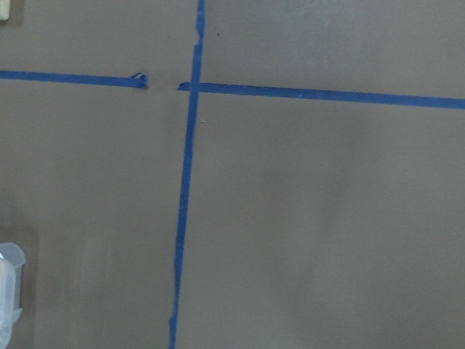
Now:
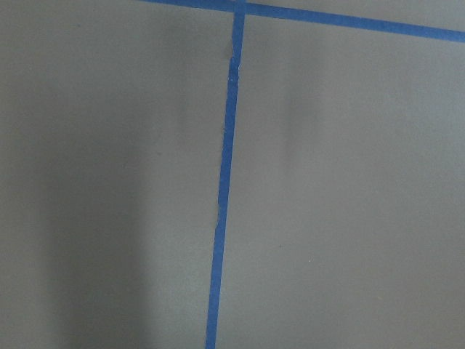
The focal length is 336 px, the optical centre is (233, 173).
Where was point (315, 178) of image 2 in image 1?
out of view
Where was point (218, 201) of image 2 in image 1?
out of view
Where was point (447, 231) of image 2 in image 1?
out of view
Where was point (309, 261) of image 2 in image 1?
out of view
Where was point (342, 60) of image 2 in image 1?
out of view
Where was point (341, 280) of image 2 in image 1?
out of view
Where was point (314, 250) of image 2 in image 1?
out of view
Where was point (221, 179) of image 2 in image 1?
out of view
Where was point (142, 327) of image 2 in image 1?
out of view
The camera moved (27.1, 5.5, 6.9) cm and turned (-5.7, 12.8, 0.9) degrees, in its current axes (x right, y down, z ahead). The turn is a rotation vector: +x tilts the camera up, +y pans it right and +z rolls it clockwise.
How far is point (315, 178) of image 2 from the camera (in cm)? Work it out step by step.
Same point in image 1: out of view, so can't triangulate
Depth by eye ≈ 33.2 cm
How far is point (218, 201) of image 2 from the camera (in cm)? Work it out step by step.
Same point in image 1: out of view, so can't triangulate
Depth by eye ≈ 32.4 cm
